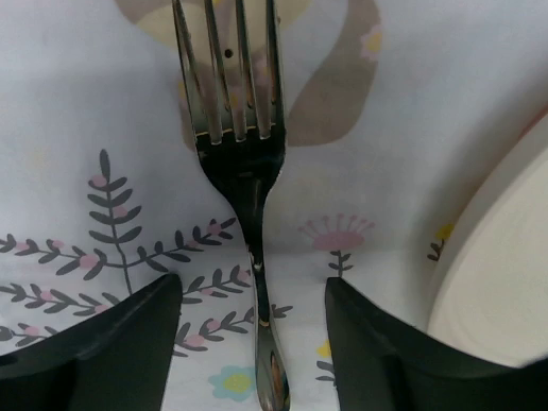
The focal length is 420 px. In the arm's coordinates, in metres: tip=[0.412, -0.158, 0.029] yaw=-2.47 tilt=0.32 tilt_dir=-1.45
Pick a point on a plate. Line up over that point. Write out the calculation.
Plate: pixel (523, 278)
Spot straight below the gripper: (251, 281)
Error right in the image ≈ 0.111 m
Error up in the image ≈ -0.012 m
Image right, in the arm's axes = (cos(yaw), sin(yaw)) = (cos(-2.47), sin(-2.47)) = (-0.783, -0.622)
Image up, in the arm's axes = (-sin(yaw), cos(yaw)) = (0.622, -0.783)
Move = error right * image right + error up * image up = 0.111 * (-0.783, -0.622) + (-0.012) * (0.622, -0.783) = (-0.094, -0.060) m
New position = tip + move = (0.412, -0.158) + (-0.094, -0.060) = (0.318, -0.218) m
Length of the move = sqrt((-0.094)^2 + (-0.060)^2) = 0.112 m
Lined up before moving (within 0.02 m)? 0.112 >= 0.02, so no
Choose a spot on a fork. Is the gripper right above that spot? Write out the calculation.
Fork: pixel (240, 154)
Spot straight below the gripper: (251, 281)
Error right in the image ≈ -0.002 m
Error up in the image ≈ 0.050 m
Image right, in the arm's axes = (cos(yaw), sin(yaw)) = (cos(-2.47), sin(-2.47)) = (-0.783, -0.622)
Image up, in the arm's axes = (-sin(yaw), cos(yaw)) = (0.622, -0.783)
Move = error right * image right + error up * image up = -0.002 * (-0.783, -0.622) + 0.050 * (0.622, -0.783) = (0.033, -0.038) m
New position = tip + move = (0.412, -0.158) + (0.033, -0.038) = (0.445, -0.196) m
Length of the move = sqrt(0.033^2 + (-0.038)^2) = 0.050 m
Lined up (within 0.02 m)? 0.050 >= 0.02, so no
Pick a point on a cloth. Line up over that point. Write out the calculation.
Cloth: pixel (72, 193)
Spot straight below the gripper: (251, 281)
Error right in the image ≈ -0.052 m
Error up in the image ≈ 0.040 m
Image right, in the arm's axes = (cos(yaw), sin(yaw)) = (cos(-2.47), sin(-2.47)) = (-0.783, -0.622)
Image up, in the arm's axes = (-sin(yaw), cos(yaw)) = (0.622, -0.783)
Move = error right * image right + error up * image up = -0.052 * (-0.783, -0.622) + 0.040 * (0.622, -0.783) = (0.066, 0.001) m
New position = tip + move = (0.412, -0.158) + (0.066, 0.001) = (0.478, -0.157) m
Length of the move = sqrt(0.066^2 + 0.001^2) = 0.066 m
Lined up before moving (within 0.02 m)? 0.066 >= 0.02, so no
